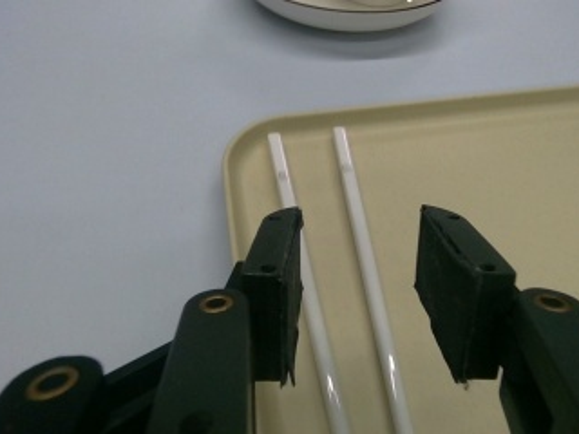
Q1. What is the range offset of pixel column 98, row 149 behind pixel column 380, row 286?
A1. 2.2 in

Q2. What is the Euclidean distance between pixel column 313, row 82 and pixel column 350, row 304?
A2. 6.2 in

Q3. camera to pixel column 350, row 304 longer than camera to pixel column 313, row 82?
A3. nope

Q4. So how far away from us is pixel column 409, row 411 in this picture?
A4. 5.3 in

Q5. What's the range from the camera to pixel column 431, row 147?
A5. 8.5 in

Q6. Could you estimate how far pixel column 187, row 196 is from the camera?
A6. 7.8 in

